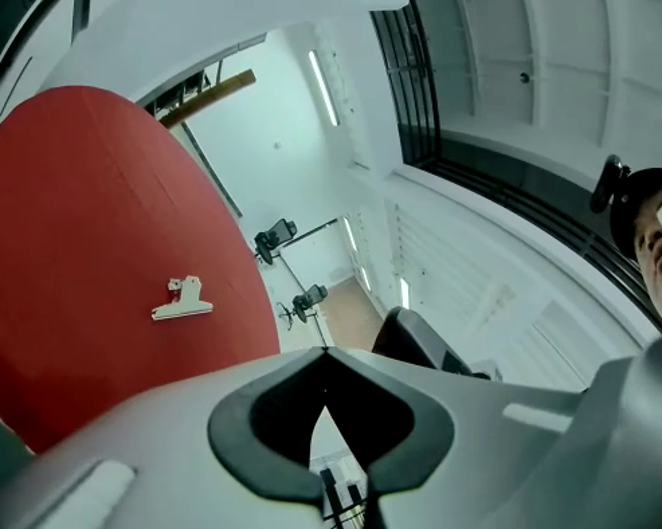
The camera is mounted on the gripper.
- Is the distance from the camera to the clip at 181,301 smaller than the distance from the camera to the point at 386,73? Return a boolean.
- True
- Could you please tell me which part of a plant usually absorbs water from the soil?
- The roots
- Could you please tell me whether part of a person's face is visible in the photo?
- Yes, part of a person's face can be seen at the right edge.
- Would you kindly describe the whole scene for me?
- The view is tilted inside a bright room with white walls, long lights and dark railings. A large red surface with a metal clip on it fills the left side, and black devices on stands are visible beyond it. The pale gripper with its dark jaws is in the foreground, and part of a person wearing dark headgear appears on the right.
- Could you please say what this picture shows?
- It shows a tilted wide-angle view from a gripper in a bright indoor space, with a metal clip on a large red surface and part of a person at the right edge.
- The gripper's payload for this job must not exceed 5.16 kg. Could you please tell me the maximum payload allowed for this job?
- The maximum payload allowed is 5.16 kg.
